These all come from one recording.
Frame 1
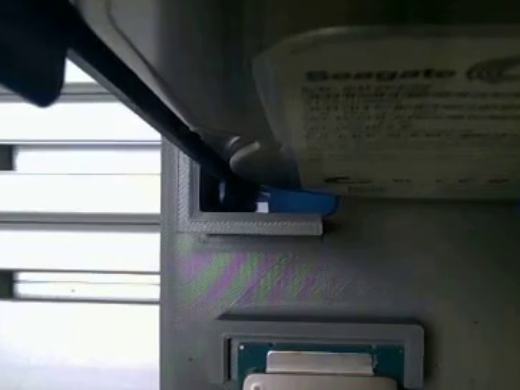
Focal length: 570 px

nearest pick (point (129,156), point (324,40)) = point (324,40)
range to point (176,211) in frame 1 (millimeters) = 165
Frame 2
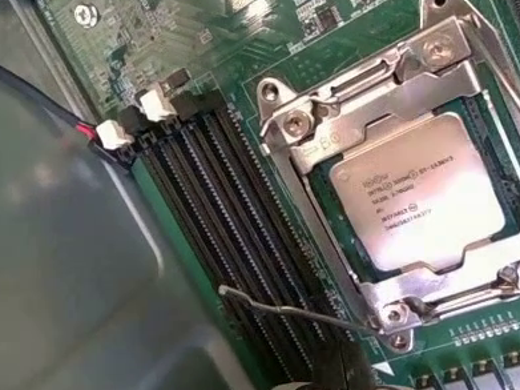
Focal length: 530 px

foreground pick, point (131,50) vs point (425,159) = point (425,159)
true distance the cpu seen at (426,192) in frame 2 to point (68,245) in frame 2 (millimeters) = 110
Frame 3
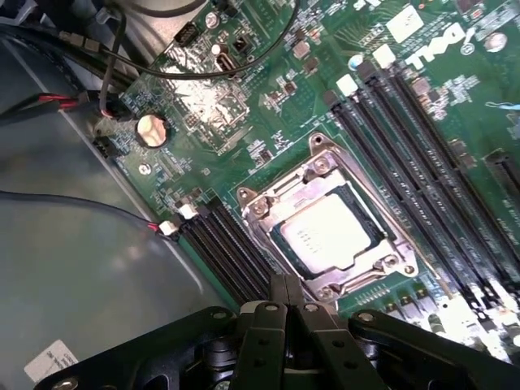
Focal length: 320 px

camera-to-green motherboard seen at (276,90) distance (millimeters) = 180
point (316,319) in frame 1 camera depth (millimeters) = 158
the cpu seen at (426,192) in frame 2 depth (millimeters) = 153
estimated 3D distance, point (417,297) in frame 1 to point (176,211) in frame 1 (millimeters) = 73
